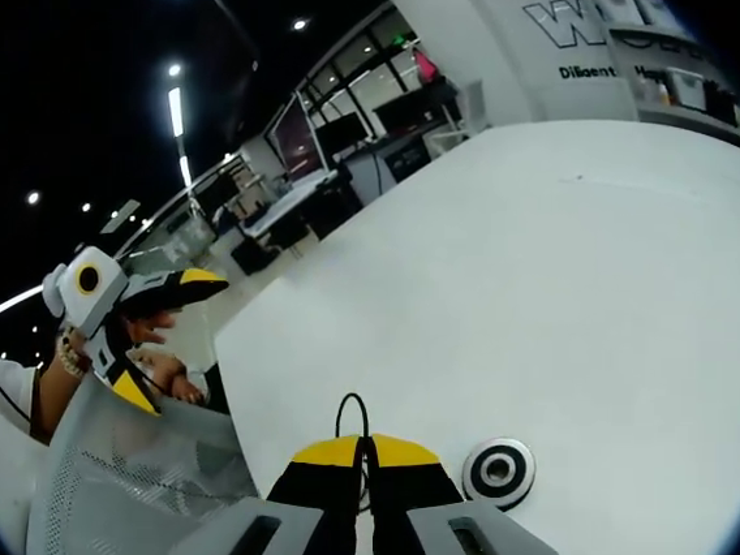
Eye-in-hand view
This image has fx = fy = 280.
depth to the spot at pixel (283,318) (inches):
16.1
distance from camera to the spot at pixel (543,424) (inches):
5.1
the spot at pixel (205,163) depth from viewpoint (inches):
169.4
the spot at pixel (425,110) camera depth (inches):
89.2
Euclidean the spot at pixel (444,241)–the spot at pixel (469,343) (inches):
7.2
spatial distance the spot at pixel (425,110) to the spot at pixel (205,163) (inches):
167.1
